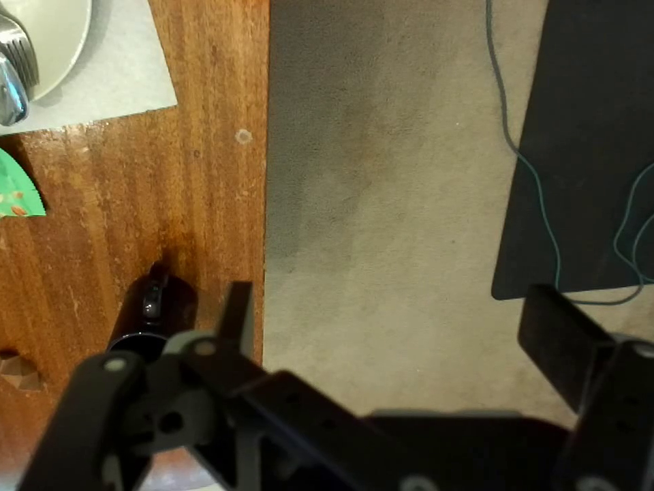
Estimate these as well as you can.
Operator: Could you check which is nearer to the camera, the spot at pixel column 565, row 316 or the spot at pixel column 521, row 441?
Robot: spot at pixel column 521, row 441
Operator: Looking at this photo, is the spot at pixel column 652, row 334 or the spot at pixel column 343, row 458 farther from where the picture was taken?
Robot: spot at pixel column 652, row 334
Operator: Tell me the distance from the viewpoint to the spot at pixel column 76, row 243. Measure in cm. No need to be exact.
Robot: 51
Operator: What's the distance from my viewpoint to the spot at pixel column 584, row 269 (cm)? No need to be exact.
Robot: 167
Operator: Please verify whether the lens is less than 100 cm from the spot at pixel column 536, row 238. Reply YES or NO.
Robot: NO
